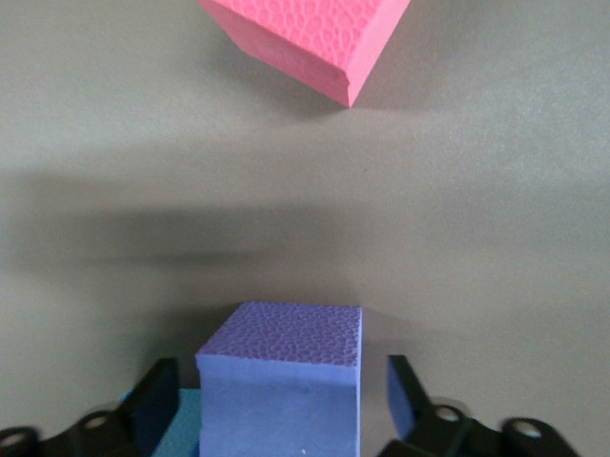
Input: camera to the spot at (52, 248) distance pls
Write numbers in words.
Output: twenty centimetres
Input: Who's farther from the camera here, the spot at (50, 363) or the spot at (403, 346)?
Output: the spot at (50, 363)
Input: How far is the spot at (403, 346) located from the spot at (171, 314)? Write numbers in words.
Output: twelve centimetres
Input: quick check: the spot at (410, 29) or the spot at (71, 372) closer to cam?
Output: the spot at (410, 29)
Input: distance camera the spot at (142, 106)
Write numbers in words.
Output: nineteen centimetres
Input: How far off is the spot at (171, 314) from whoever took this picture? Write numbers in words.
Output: twenty centimetres
